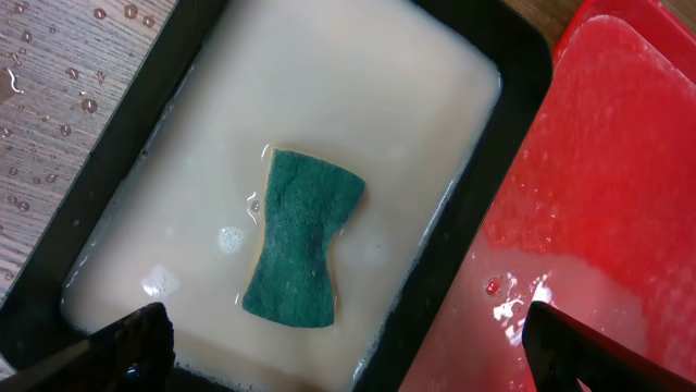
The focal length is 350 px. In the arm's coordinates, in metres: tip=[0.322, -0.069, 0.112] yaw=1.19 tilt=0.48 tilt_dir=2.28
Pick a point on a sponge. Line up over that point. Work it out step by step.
Sponge: pixel (302, 239)
Spot straight below the gripper: (304, 250)
Gap right in the image ≈ 0.000 m
Gap up in the image ≈ 0.006 m
Image right, in the arm's axes = (cos(yaw), sin(yaw)) = (cos(1.19), sin(1.19)) = (0.372, 0.928)
Image up, in the arm's axes = (-sin(yaw), cos(yaw)) = (-0.928, 0.372)
Move = gap right × image right + gap up × image up = 0.000 × (0.372, 0.928) + 0.006 × (-0.928, 0.372) = (-0.006, 0.002) m
Goal = tip + move = (0.322, -0.069) + (-0.006, 0.002) = (0.316, -0.067) m
Length of the move = √((-0.006)² + 0.002²) = 0.006 m
Lined up already (within 0.02 m)? 0.006 < 0.02, so yes
